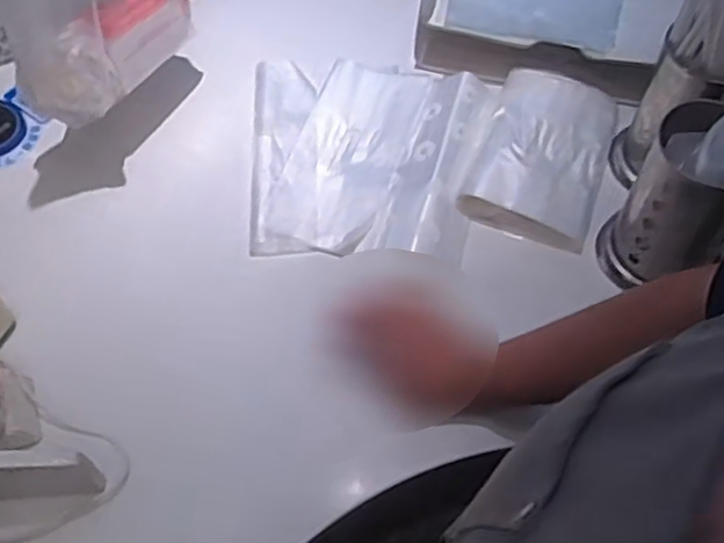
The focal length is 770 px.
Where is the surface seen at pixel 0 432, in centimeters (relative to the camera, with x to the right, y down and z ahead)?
(-31.3, 13.9, 66.7)

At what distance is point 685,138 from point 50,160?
2.094ft

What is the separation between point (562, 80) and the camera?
0.80 m

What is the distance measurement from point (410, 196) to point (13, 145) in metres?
0.45

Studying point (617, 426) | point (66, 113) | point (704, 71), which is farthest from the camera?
point (66, 113)

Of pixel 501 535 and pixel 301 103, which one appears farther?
pixel 301 103

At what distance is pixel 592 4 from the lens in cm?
78.6

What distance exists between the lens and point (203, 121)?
2.911 ft

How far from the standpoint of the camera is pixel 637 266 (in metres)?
0.69

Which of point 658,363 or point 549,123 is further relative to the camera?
point 549,123

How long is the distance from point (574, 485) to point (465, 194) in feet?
1.54

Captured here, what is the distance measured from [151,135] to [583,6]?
0.48m

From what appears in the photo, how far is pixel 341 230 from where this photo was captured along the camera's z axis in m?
0.78

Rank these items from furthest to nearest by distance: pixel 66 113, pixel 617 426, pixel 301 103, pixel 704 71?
pixel 301 103 → pixel 66 113 → pixel 704 71 → pixel 617 426

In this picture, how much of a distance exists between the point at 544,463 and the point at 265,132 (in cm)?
57.7

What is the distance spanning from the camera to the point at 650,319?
529 millimetres

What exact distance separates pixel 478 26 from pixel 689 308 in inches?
16.16

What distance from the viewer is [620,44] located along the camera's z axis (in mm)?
764

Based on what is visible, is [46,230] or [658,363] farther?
[46,230]

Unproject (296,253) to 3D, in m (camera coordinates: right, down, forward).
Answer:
(-0.066, -0.018, 0.777)

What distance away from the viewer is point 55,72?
72.9 cm

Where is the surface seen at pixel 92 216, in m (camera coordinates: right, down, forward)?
(-0.286, -0.058, 0.818)

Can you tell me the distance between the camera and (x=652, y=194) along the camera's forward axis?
2.074 feet
